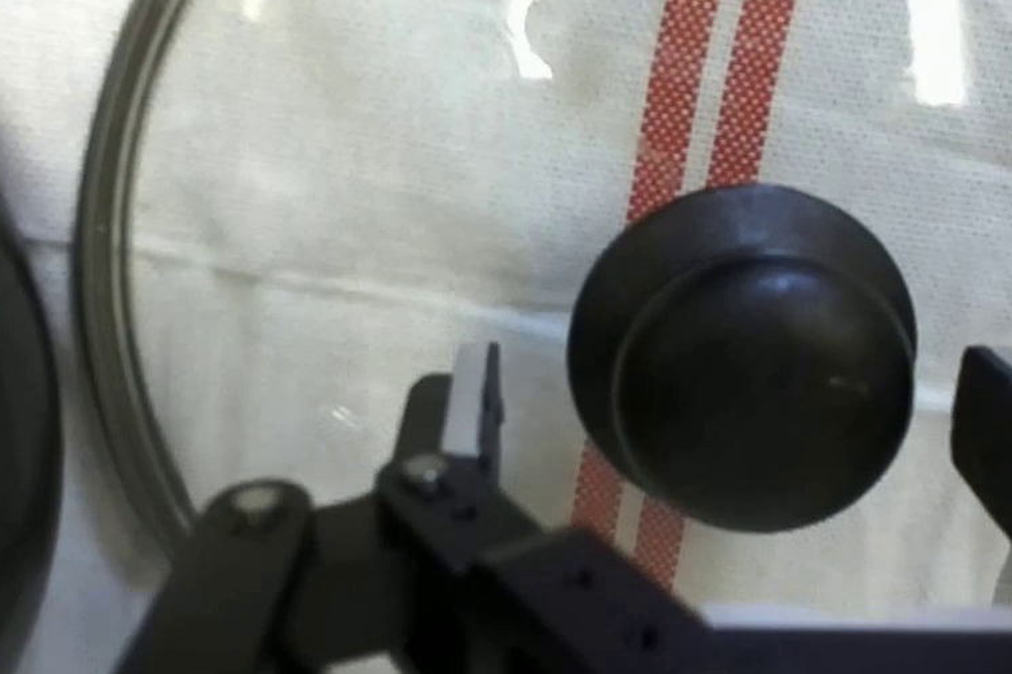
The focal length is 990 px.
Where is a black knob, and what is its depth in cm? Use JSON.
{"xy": [740, 345], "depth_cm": 14.4}
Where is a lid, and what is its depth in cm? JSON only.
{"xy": [514, 15], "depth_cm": 18.8}
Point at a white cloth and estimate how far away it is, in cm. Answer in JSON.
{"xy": [388, 160], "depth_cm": 19.5}
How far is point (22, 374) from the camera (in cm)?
17.4
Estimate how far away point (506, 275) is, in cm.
20.0
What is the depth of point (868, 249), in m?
0.160
